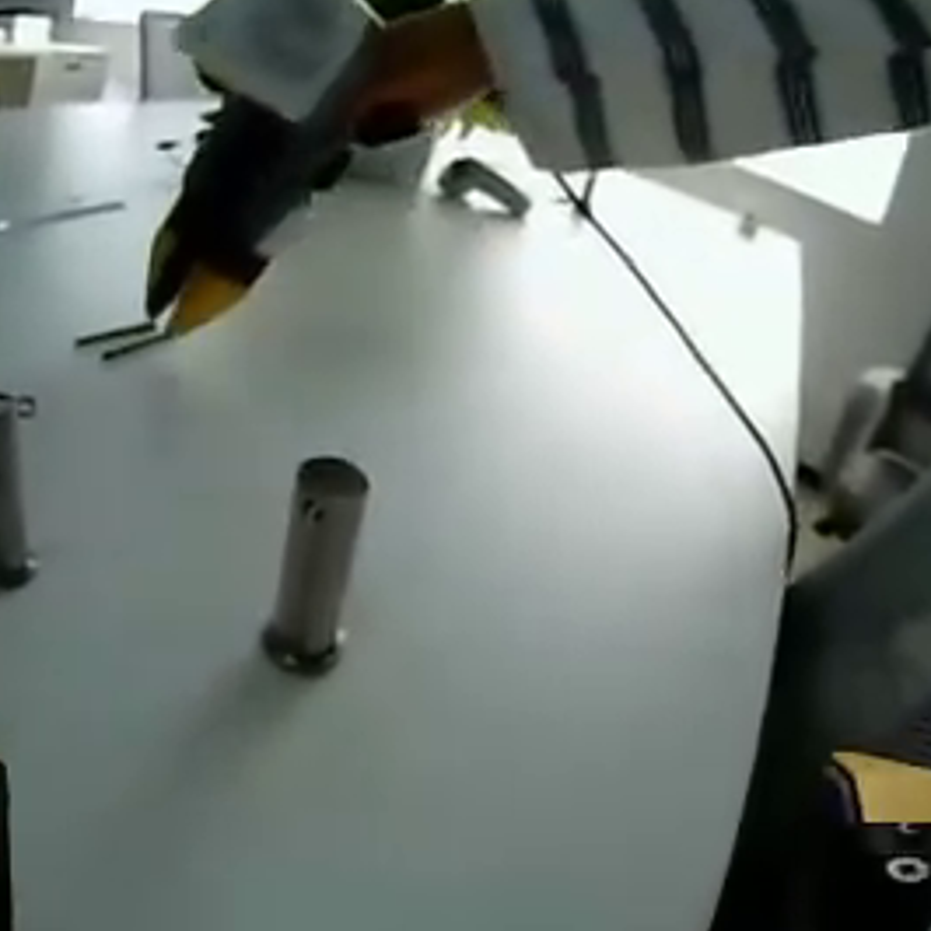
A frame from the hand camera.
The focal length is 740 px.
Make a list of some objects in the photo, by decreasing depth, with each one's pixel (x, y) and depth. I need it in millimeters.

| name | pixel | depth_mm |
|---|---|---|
| white cabinet | [68, 78] | 2724 |
| gray mesh chair | [166, 75] | 1535 |
| metal pin | [467, 176] | 905 |
| metal cylinder | [302, 631] | 211 |

